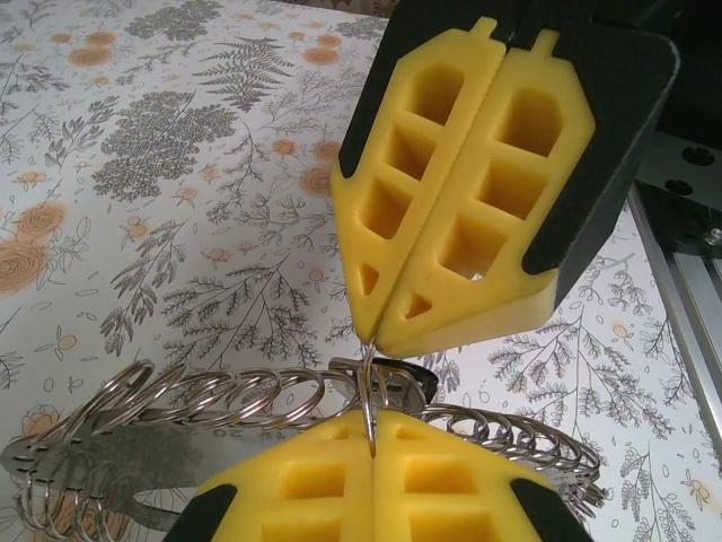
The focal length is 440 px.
Operator: Could you work out the distance between the spot at pixel (309,455) and the spot at pixel (395,237)?
A) 101 mm
B) 65 mm
C) 42 mm
Robot: C
Operator: Could you work out the distance between the spot at pixel (546,178) and the spot at pixel (432,497)?
A) 52 mm
B) 103 mm
Robot: A
Operator: Could you work out the distance between the spot at pixel (62,377) and the spot at pixel (333,104)?
A) 812 mm
B) 513 mm
C) 324 mm
D) 1286 mm
Robot: C
Operator: Which is closest to the camera between the spot at pixel (411,28) and the spot at pixel (432,497)?
A) the spot at pixel (432,497)
B) the spot at pixel (411,28)
Robot: A
